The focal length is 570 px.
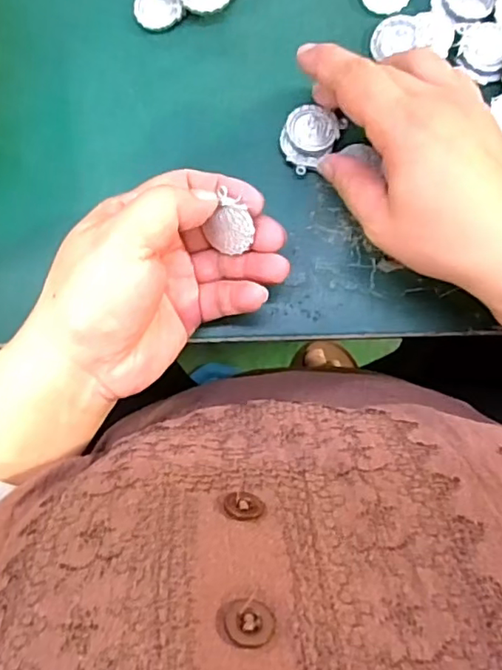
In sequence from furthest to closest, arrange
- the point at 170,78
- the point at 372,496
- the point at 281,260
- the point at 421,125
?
the point at 170,78 > the point at 281,260 > the point at 421,125 > the point at 372,496

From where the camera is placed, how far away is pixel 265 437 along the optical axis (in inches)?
8.51

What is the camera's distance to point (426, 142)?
226mm

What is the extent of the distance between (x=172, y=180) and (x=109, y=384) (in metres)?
0.098

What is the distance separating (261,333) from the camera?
11.67 inches

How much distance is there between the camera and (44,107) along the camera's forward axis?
306 millimetres

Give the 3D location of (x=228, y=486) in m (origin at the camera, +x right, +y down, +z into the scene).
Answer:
(-0.007, 0.049, 0.188)

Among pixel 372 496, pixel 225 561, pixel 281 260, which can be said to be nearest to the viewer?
pixel 225 561

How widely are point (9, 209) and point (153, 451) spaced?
0.560 feet

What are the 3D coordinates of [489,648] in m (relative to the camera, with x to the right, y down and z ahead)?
(0.060, 0.079, 0.147)

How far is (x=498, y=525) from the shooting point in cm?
17.0

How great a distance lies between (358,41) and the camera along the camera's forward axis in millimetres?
307

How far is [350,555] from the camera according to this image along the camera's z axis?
16.9 cm

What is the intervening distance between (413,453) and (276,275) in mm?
102

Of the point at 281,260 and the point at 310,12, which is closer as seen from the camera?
the point at 281,260

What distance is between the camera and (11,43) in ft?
1.012

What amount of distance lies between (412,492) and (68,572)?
0.107 metres

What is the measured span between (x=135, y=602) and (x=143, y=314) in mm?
113

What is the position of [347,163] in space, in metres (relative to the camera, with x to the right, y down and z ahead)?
(0.047, -0.084, 0.278)

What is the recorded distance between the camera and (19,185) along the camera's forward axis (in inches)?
11.93

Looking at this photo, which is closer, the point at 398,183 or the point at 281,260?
the point at 398,183

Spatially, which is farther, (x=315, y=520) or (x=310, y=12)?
(x=310, y=12)

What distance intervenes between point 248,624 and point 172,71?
272 millimetres
